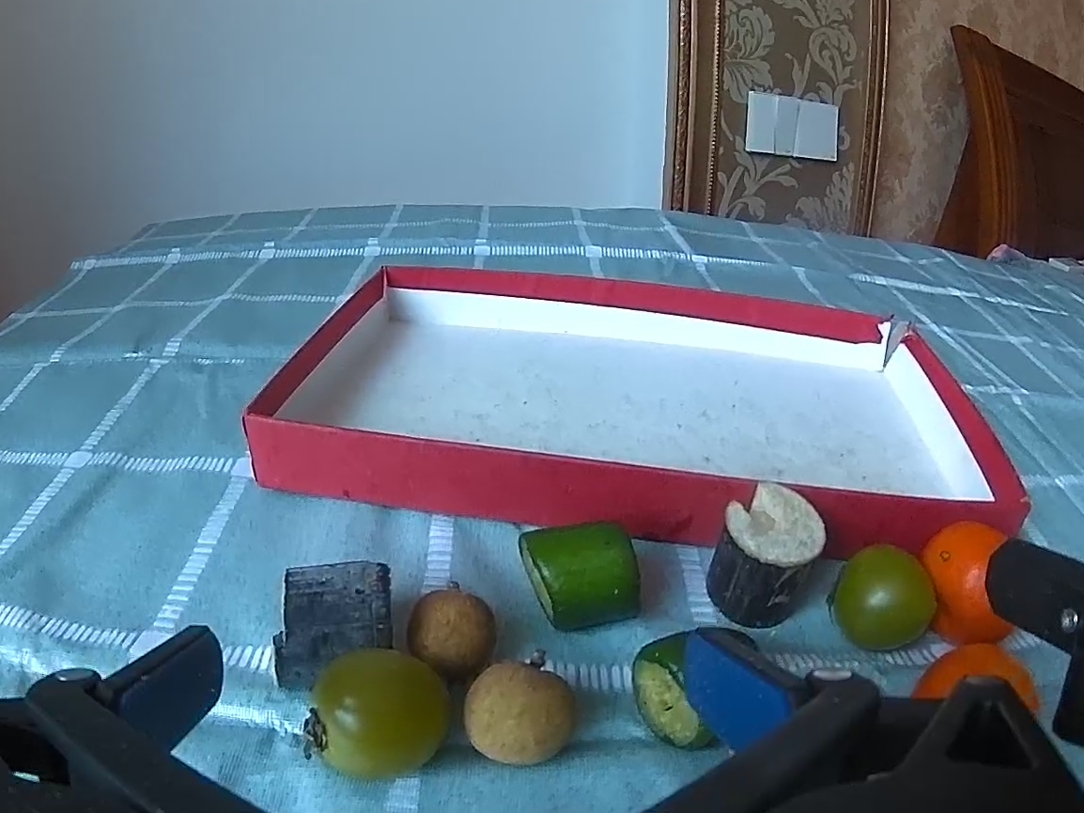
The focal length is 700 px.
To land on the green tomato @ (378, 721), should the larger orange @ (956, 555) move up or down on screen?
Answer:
Down
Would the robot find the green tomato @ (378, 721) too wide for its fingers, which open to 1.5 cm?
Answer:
Yes
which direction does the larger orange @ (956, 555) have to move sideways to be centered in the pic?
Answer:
Left
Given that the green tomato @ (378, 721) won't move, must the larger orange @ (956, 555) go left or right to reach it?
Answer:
Left
